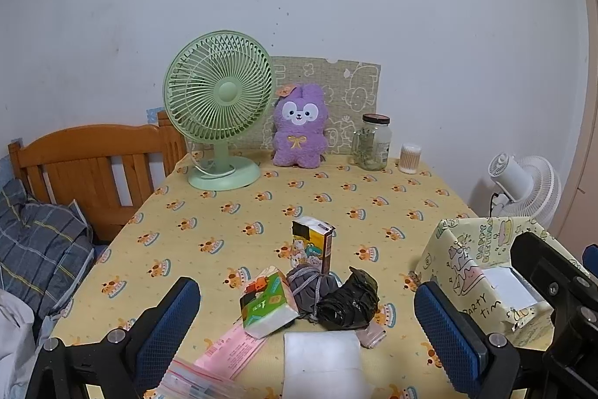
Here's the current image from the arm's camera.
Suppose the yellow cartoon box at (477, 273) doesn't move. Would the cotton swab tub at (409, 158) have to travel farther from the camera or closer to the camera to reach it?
Closer.

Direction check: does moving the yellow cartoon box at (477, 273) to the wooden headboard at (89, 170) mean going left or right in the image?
Left.

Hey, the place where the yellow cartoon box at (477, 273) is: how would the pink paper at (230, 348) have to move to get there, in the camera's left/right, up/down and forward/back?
Right by 0.23 meters, up by 0.08 meters, back by 0.02 meters.

